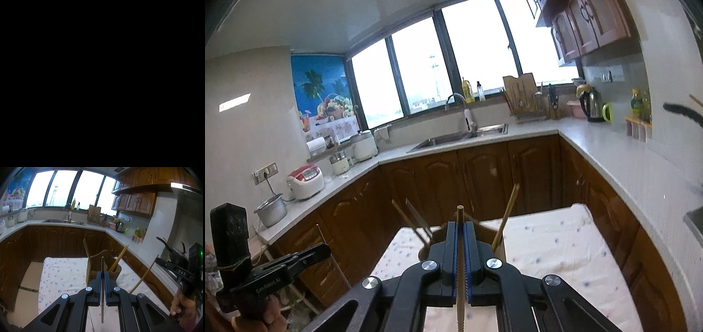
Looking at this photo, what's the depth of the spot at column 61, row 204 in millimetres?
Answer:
1386
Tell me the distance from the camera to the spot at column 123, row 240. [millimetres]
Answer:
1000
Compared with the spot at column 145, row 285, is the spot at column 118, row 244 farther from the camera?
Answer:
Yep.
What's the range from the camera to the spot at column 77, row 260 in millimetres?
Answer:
530
